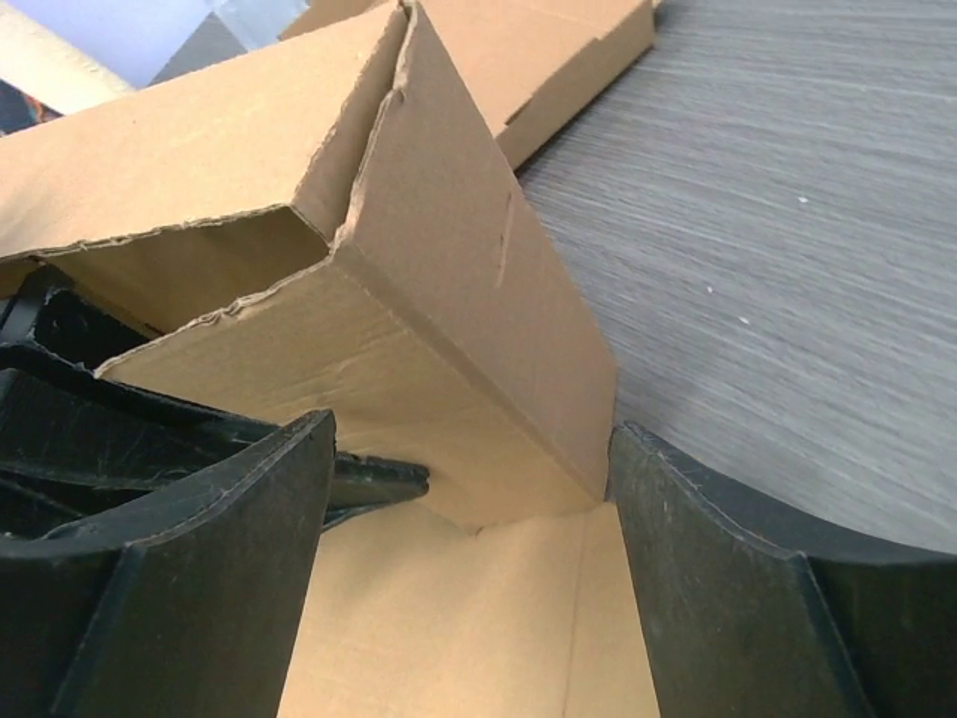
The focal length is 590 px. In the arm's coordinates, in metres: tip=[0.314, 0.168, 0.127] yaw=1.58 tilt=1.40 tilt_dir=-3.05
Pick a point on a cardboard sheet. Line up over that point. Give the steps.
Cardboard sheet: pixel (506, 621)
Spot straight below the gripper: (469, 429)
Error right in the picture ≈ -0.035 m, after correcting for the viewing angle (in raw pixels, the point is right of the landing spot)
Error up in the picture ≈ -0.035 m
Picture right, in the arm's axes = (cos(yaw), sin(yaw)) = (cos(1.58), sin(1.58)) = (-0.009, 1.000)
Picture up, in the arm's axes = (-sin(yaw), cos(yaw)) = (-1.000, -0.009)
Move = error right · picture right + error up · picture up = -0.035 · (-0.009, 1.000) + (-0.035) · (-1.000, -0.009) = (0.035, -0.035) m
New position = tip + move = (0.314, 0.168) + (0.035, -0.035) = (0.349, 0.133) m
Length of the move = √(0.035² + (-0.035)²) = 0.049 m
Already lined up (within 0.02 m)? 0.049 ≥ 0.02, so no
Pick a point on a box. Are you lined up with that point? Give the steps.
Box: pixel (533, 60)
Spot straight below the gripper: (469, 429)
Error right in the picture ≈ -0.006 m, after correcting for the viewing angle (in raw pixels, the point is right of the landing spot)
Error up in the picture ≈ 0.290 m
Picture right, in the arm's axes = (cos(yaw), sin(yaw)) = (cos(1.58), sin(1.58)) = (-0.009, 1.000)
Picture up, in the arm's axes = (-sin(yaw), cos(yaw)) = (-1.000, -0.009)
Move = error right · picture right + error up · picture up = -0.006 · (-0.009, 1.000) + 0.290 · (-1.000, -0.009) = (-0.290, -0.009) m
New position = tip + move = (0.314, 0.168) + (-0.290, -0.009) = (0.024, 0.159) m
Length of the move = √((-0.290)² + (-0.009)²) = 0.290 m
Lined up (within 0.02 m)? 0.290 ≥ 0.02, so no
